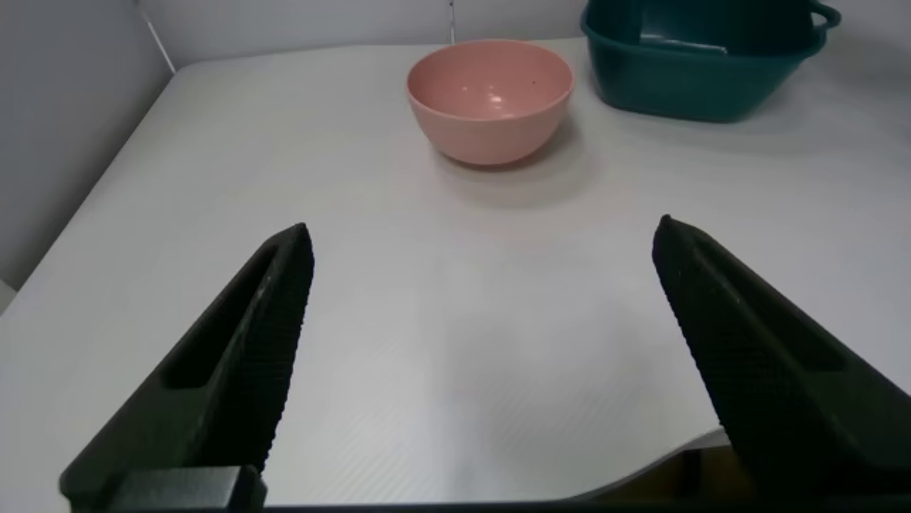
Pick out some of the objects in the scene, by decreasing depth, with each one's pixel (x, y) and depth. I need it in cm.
- pink bowl: [484, 101]; 47.5 cm
- teal plastic container: [705, 60]; 39.2 cm

